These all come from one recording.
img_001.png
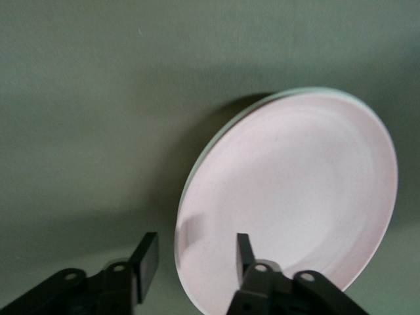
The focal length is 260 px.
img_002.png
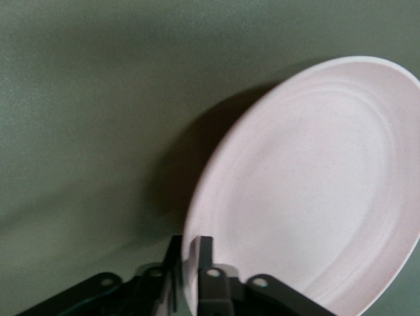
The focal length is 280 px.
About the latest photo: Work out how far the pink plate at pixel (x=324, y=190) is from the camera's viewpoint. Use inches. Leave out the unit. 7.4
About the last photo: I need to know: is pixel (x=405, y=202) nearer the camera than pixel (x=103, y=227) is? no
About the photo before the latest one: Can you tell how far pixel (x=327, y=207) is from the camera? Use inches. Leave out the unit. 8.7
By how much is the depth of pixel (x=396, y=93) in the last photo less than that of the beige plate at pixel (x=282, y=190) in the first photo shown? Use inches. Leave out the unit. 1.3
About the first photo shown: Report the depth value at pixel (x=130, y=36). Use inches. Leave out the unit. 6.1
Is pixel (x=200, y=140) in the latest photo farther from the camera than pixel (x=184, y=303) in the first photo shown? no
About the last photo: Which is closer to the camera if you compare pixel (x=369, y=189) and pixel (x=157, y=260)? pixel (x=157, y=260)
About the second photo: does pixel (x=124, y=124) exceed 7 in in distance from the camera no
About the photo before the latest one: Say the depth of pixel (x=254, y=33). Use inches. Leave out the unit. 7.0
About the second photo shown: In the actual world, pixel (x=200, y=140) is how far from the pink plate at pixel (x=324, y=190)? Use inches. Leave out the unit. 3.7
